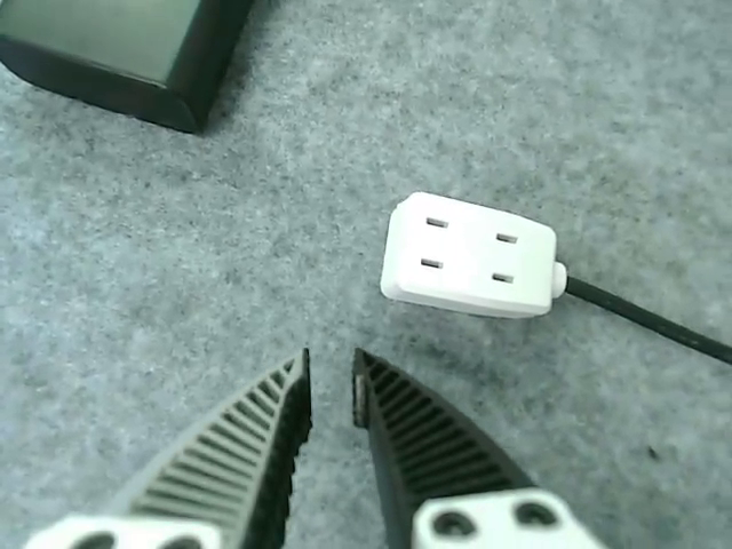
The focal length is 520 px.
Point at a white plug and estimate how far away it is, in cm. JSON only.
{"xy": [459, 256], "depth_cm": 14.7}
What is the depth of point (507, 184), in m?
0.177
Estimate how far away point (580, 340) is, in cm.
16.7
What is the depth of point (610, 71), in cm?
19.0
